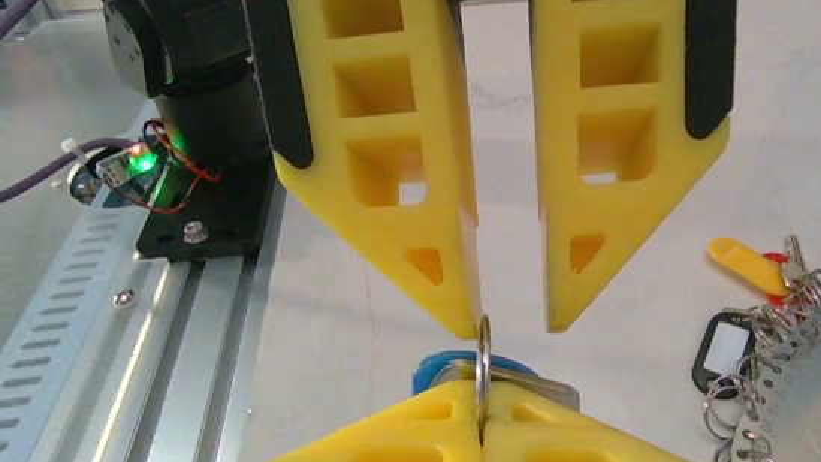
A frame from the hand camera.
(1) If a loop walks image rows from top to bottom, which of the dark-framed tag at [720, 346] or the yellow tag at [743, 262] does it hit last?
Solution: the dark-framed tag
(2) If a level laser beam moves downward across the image from its top, which of the yellow tag at [743, 262] or the dark-framed tag at [720, 346] does it cross first?
Solution: the yellow tag
(3) If the robot was trying to centre the dark-framed tag at [720, 346], did its aim overshoot to the right?
Solution: no
(4) To keep clear of the dark-framed tag at [720, 346], which way should the gripper head, right or left, from the camera's view?
Solution: left
